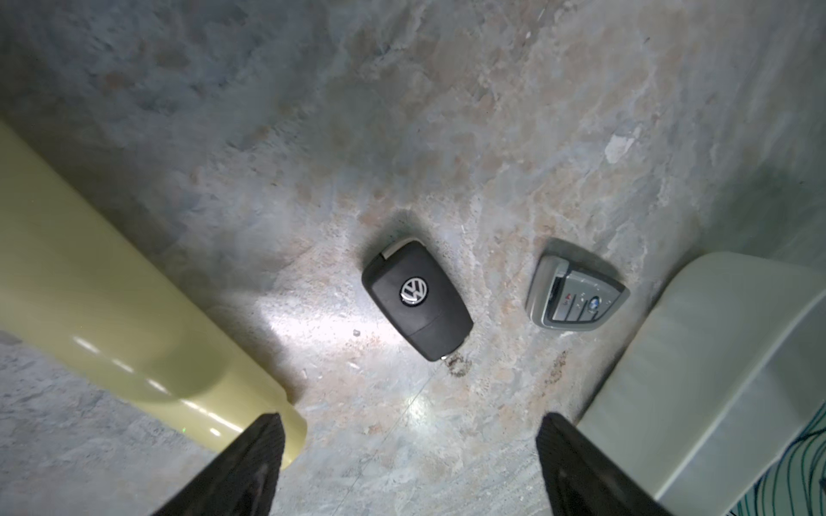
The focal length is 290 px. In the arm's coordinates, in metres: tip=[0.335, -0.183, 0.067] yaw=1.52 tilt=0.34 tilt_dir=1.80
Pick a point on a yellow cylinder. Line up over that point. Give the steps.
Yellow cylinder: pixel (90, 303)
Where the gripper would land: (370, 325)
Offset right in the image ~ -0.082 m
Offset up in the image ~ 0.044 m
Image right, in the arm's axes = (cos(yaw), sin(yaw)) = (cos(1.52), sin(1.52)) = (0.051, 0.999)
Image up, in the arm's axes = (-sin(yaw), cos(yaw)) = (-0.999, 0.051)
Move = offset right * image right + offset up * image up = -0.082 * (0.051, 0.999) + 0.044 * (-0.999, 0.051) = (-0.048, -0.080) m
Target = tip + move = (0.335, -0.183) + (-0.048, -0.080) = (0.287, -0.263) m
Distance to move = sqrt((-0.048)**2 + (-0.080)**2) = 0.093 m
Lined up to begin with (within 0.02 m)? 0.093 >= 0.02, so no
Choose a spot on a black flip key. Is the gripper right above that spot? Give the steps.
Black flip key: pixel (405, 282)
Where the gripper would land: (370, 325)
Offset right in the image ~ 0.014 m
Offset up in the image ~ 0.028 m
Image right, in the arm's axes = (cos(yaw), sin(yaw)) = (cos(1.52), sin(1.52)) = (0.051, 0.999)
Image up, in the arm's axes = (-sin(yaw), cos(yaw)) = (-0.999, 0.051)
Move = offset right * image right + offset up * image up = 0.014 * (0.051, 0.999) + 0.028 * (-0.999, 0.051) = (-0.027, 0.015) m
Target = tip + move = (0.335, -0.183) + (-0.027, 0.015) = (0.308, -0.168) m
Distance to move = sqrt((-0.027)**2 + 0.015**2) = 0.031 m
Lined up (within 0.02 m)? 0.031 >= 0.02, so no
